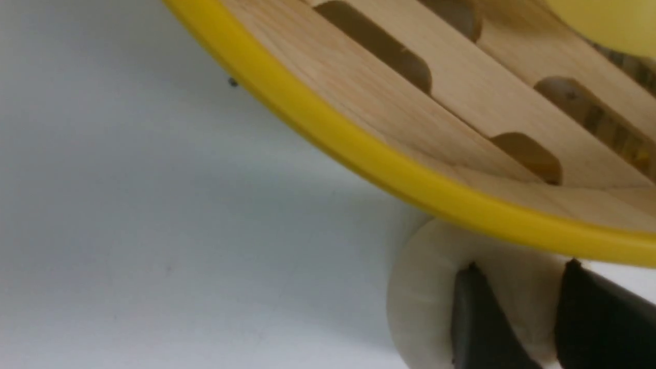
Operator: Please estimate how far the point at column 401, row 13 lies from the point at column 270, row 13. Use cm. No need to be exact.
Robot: It comes to 3 centimetres.
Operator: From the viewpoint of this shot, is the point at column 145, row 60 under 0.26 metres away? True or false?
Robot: True.
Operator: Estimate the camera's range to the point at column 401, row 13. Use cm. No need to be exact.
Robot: The camera is 10 centimetres from the point at column 401, row 13.
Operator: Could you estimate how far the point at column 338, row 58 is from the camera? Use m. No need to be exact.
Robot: Close to 0.11 metres.
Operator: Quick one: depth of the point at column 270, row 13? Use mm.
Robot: It's roughly 105 millimetres from the lens.
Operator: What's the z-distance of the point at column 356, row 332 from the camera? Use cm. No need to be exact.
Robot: Close to 16 centimetres.
